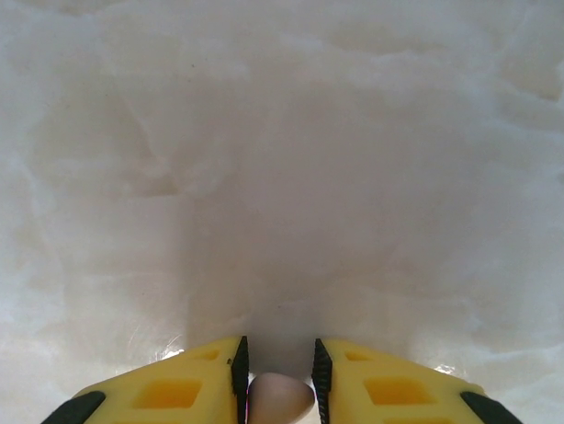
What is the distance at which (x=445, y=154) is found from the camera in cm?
8.1

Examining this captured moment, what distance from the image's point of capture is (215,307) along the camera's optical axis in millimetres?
91

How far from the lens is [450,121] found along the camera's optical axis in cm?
7.9

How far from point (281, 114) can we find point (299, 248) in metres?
0.031

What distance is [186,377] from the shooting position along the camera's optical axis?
0.069m

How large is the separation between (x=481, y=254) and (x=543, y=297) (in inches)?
0.75

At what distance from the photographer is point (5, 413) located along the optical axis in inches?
4.01

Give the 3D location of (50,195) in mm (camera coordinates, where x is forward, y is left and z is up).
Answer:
(88, 57, 4)

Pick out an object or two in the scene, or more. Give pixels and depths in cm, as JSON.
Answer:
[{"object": "earbud", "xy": [281, 404], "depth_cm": 8.8}]

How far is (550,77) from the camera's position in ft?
0.250

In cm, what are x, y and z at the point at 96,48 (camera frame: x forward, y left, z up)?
(8.0, 4.1, 3.6)

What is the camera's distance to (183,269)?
0.294 feet

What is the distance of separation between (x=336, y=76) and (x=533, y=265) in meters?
0.064

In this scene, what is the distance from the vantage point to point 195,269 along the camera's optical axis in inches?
3.52

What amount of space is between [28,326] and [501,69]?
13.1 cm
